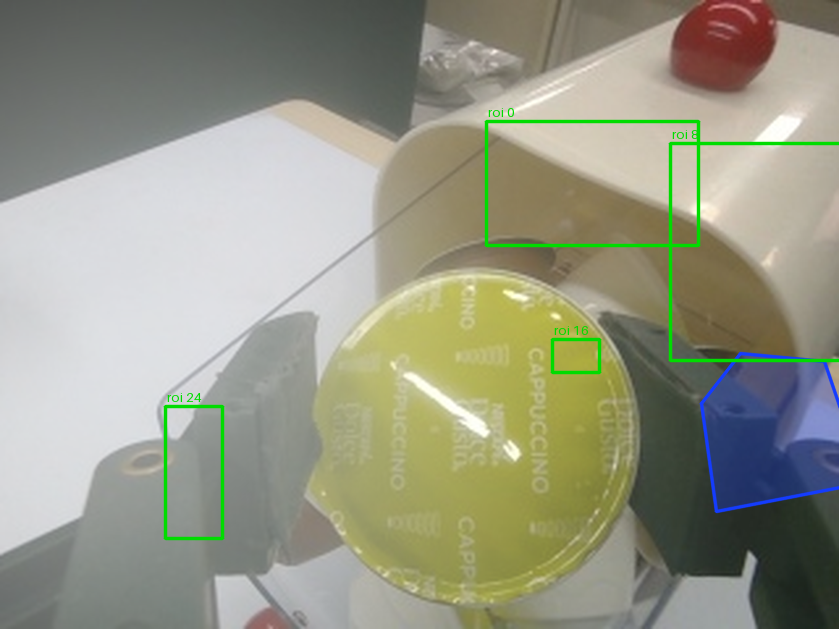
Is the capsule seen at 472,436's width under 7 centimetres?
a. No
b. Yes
b. Yes
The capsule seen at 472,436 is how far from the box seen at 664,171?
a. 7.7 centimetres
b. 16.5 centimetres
a. 7.7 centimetres
